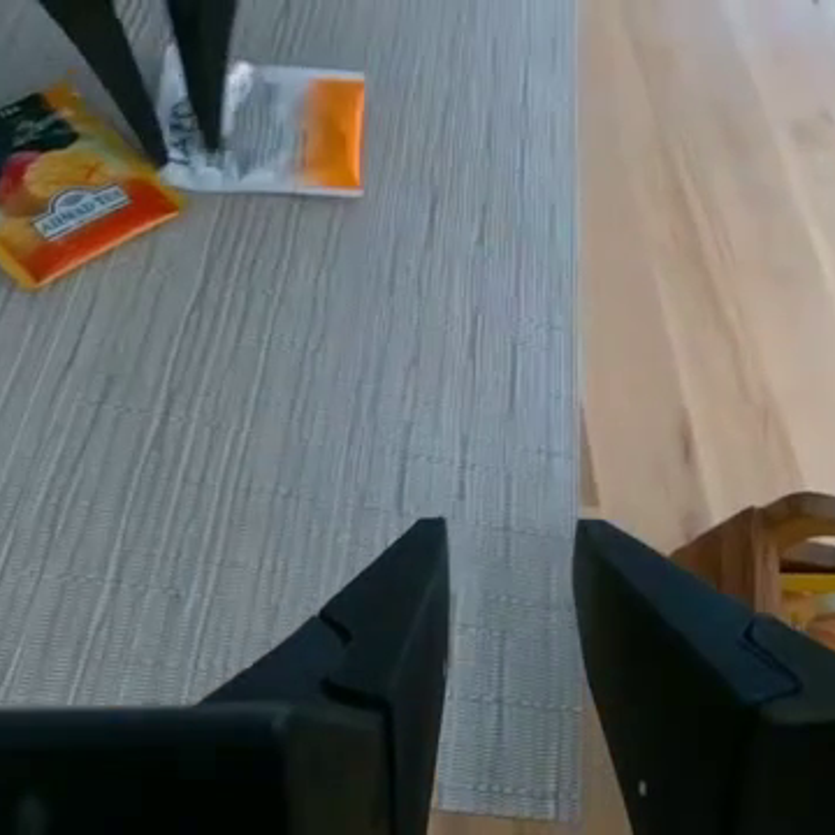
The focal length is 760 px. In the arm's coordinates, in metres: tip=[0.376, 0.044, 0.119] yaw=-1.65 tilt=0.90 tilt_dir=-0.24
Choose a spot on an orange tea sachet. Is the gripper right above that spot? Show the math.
Orange tea sachet: at (75, 198)
Going straight down, the gripper lands at: (407, 700)
Gap right in the picture: about -0.125 m
Gap up in the picture: about 0.161 m
Picture right, in the arm's axes = (cos(yaw), sin(yaw)) = (cos(-1.65), sin(-1.65)) = (-0.079, -0.997)
Picture up, in the arm's axes = (-sin(yaw), cos(yaw)) = (0.997, -0.079)
Move = gap right * picture right + gap up * picture up = -0.125 * (-0.079, -0.997) + 0.161 * (0.997, -0.079) = (0.170, 0.112) m
Target = tip + move = (0.376, 0.044) + (0.170, 0.112) = (0.546, 0.156) m
Length of the move = sqrt(0.170^2 + 0.112^2) = 0.204 m
Lined up (within 0.02 m)? 0.204 >= 0.02, so no
